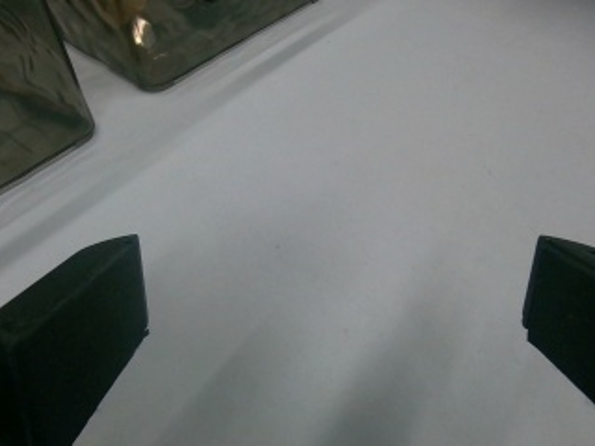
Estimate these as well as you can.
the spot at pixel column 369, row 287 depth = 0.145m.
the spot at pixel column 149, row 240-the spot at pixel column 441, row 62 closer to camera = The spot at pixel column 149, row 240.
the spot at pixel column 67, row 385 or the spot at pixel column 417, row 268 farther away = The spot at pixel column 417, row 268.
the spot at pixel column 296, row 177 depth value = 0.174m.
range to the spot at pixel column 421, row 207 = 0.169m.
